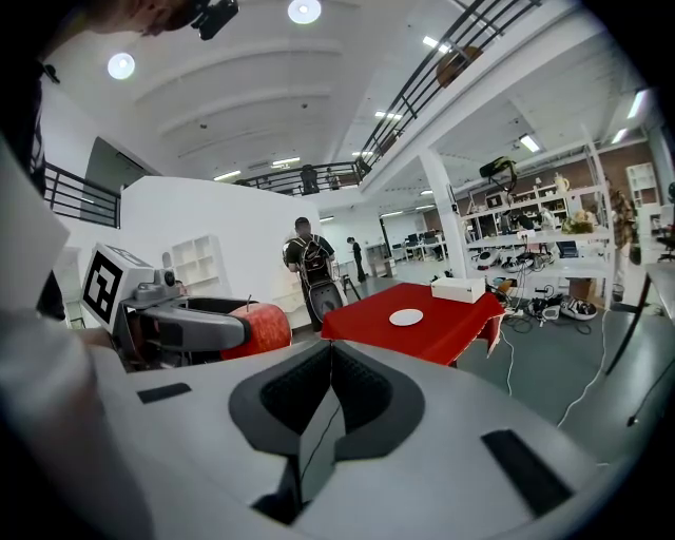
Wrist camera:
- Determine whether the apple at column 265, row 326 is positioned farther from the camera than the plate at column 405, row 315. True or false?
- false
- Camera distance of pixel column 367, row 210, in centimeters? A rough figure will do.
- 565 centimeters
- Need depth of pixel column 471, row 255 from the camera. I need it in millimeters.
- 4772 millimeters
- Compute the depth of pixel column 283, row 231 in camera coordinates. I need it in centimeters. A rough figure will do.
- 246 centimeters
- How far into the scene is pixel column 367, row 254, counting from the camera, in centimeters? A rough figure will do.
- 557 centimeters
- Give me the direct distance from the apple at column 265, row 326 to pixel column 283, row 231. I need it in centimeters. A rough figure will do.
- 251 centimeters
